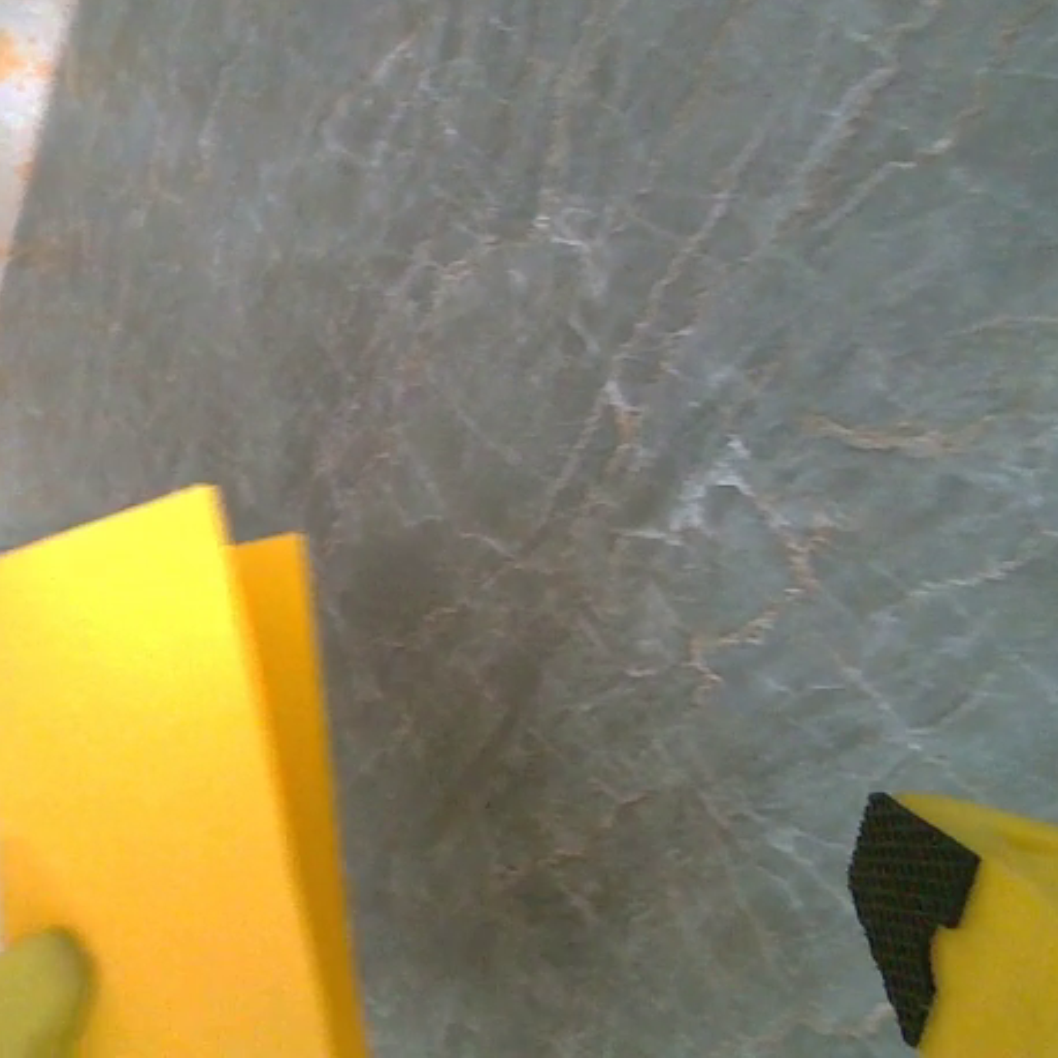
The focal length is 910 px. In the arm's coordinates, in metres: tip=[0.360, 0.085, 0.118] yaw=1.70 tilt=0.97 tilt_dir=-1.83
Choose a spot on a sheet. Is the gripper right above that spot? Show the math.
Sheet: at (125, 781)
Going straight down, the gripper lands at: (896, 653)
Offset right in the picture ~ -0.115 m
Offset up in the picture ~ -0.040 m
Picture right, in the arm's axes = (cos(yaw), sin(yaw)) = (cos(1.70), sin(1.70)) = (-0.129, 0.992)
Picture up, in the arm's axes = (-sin(yaw), cos(yaw)) = (-0.992, -0.129)
Move = offset right * picture right + offset up * picture up = -0.115 * (-0.129, 0.992) + (-0.040) * (-0.992, -0.129) = (0.055, -0.109) m
Goal = tip + move = (0.360, 0.085) + (0.055, -0.109) = (0.415, -0.024) m
Distance to move = sqrt(0.055**2 + (-0.109)**2) = 0.122 m
Lined up (within 0.02 m)? 0.122 >= 0.02, so no
